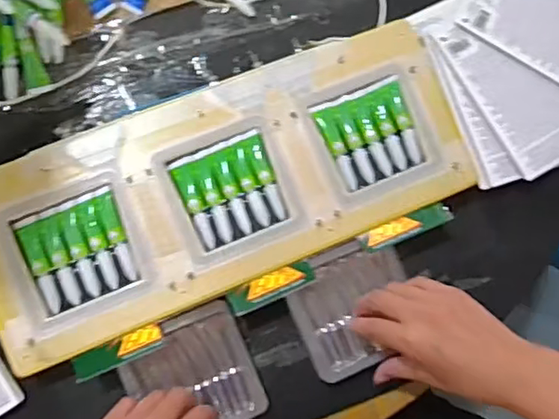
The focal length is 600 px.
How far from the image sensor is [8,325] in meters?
0.486

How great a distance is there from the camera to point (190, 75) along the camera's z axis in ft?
1.870

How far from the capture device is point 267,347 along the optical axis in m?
0.542

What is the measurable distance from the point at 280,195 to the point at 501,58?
25.8 centimetres

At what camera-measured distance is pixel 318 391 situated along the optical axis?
536mm

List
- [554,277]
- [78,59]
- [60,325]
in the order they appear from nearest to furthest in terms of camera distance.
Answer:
[60,325] → [78,59] → [554,277]

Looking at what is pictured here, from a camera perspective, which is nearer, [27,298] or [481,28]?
[27,298]

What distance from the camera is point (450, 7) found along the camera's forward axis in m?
0.583

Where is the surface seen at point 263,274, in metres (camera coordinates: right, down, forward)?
(-0.013, 0.055, 0.510)

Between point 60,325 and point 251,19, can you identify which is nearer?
point 60,325

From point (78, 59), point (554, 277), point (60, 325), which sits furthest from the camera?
point (554, 277)

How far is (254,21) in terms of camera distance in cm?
56.9

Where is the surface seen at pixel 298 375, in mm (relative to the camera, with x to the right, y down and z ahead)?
(18, 150, 539)

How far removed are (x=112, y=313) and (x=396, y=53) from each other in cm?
33.8

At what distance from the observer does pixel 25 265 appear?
495 millimetres

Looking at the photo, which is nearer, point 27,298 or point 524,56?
point 27,298

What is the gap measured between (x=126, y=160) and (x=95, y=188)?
3.5 cm

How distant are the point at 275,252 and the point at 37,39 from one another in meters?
0.286

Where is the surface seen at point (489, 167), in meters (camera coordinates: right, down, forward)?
(0.196, -0.039, 0.553)

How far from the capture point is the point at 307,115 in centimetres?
53.2

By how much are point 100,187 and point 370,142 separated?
23.7 centimetres

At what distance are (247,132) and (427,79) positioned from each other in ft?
0.569

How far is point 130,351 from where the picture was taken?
19.29 inches
